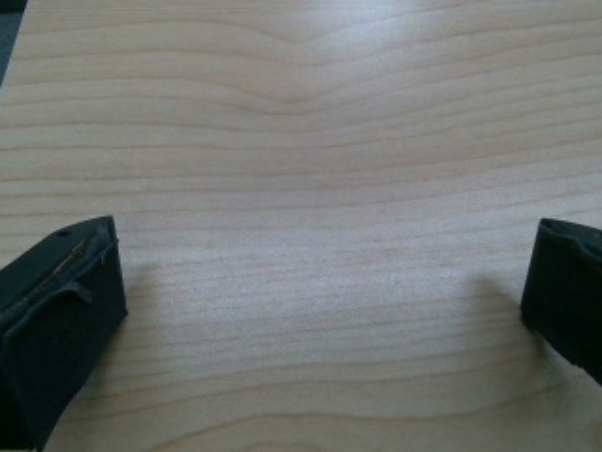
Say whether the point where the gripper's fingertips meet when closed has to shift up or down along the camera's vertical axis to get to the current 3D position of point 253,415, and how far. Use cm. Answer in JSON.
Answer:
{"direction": "down", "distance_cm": 3.7}

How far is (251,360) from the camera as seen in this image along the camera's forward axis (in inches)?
3.93

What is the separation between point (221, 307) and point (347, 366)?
0.114 ft

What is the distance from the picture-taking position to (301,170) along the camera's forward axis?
123 millimetres

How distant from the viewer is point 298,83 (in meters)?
0.136

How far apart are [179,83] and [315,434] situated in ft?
0.372

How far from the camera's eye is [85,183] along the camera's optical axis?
11.9 centimetres

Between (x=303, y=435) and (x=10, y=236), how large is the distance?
3.80 inches

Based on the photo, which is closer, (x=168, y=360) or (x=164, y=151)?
(x=168, y=360)

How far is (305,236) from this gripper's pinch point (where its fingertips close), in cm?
0.5

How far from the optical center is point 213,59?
0.140 meters

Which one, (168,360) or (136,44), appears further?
(136,44)

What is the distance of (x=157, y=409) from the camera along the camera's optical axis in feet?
0.309

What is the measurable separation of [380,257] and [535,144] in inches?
2.46

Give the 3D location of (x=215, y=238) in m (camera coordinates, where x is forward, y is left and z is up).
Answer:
(0.113, 0.024, -0.003)

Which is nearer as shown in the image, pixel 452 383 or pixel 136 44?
pixel 452 383

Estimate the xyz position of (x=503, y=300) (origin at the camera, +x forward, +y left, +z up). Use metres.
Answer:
(0.108, -0.052, -0.019)

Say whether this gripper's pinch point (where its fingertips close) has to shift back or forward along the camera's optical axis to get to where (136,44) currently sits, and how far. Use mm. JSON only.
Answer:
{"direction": "forward", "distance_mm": 29}

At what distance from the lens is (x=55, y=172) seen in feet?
0.395

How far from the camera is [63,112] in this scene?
0.130m

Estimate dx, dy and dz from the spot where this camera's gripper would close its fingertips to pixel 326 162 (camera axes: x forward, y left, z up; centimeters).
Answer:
(1.0, -0.4, 2.7)

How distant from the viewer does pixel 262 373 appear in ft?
0.323

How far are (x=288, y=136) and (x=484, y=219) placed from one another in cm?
6.2

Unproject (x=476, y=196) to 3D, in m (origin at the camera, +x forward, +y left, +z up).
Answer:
(0.120, -0.051, 0.008)

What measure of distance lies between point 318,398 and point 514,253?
0.065m
